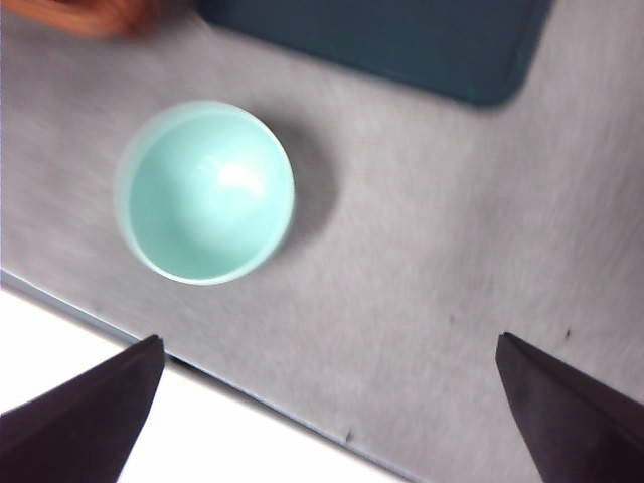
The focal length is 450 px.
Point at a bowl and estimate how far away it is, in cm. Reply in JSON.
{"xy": [206, 186], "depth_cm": 35.8}
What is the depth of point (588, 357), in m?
0.298
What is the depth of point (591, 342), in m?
0.299
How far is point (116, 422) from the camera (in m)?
0.100
